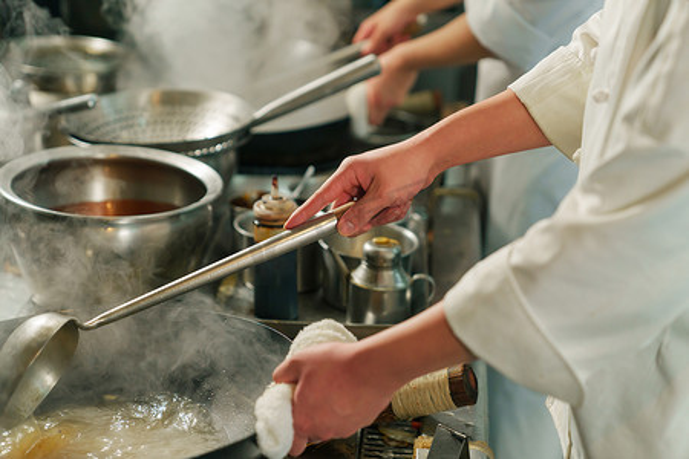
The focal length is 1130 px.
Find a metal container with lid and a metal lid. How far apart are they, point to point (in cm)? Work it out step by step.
Metal container with lid: at (382, 285), depth ≈ 140.3 cm
Metal lid: at (382, 251), depth ≈ 139.5 cm
Difference across the image ≈ 4.2 cm
Depth difference = 140.3 − 139.5 = 0.8 cm
Total distance = √(difference across the image² + depth difference²) = √(4.2² + 0.8²) = 4.3 cm
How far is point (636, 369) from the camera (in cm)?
112.8
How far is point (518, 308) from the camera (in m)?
1.02
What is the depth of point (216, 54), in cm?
205.5
